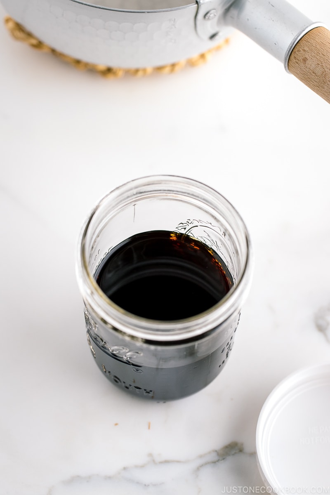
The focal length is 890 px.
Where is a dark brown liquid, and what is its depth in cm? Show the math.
Pixel: (163, 275)
Opposite edges: (96, 272), (231, 279)
Size in the image = √((231 - 96)² + (279 - 272)²) = 135 px
Actual size ≈ 7.3 cm
Distance = focal length × actual size / size in the image = 890 × 7.3 / 135 = 48.1 cm
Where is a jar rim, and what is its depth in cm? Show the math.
Pixel: (151, 324)
Opposite edges: (84, 299), (251, 247)
Size in the image = √((251 - 84)² + (299 - 247)²) = 175 px
Actual size ≈ 8.4 cm
Distance = focal length × actual size / size in the image = 890 × 8.4 / 175 = 42.7 cm
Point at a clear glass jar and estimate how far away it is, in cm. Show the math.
Pixel: (158, 340)
Opposite edges: (158, 399), (168, 175)
Size in the image = √((168 - 158)² + (399 - 175)²) = 224 px
Actual size ≈ 11.7 cm
Distance = focal length × actual size / size in the image = 890 × 11.7 / 224 = 46.5 cm
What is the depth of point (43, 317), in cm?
52.6
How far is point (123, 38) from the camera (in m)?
0.524
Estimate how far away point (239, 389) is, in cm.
51.0
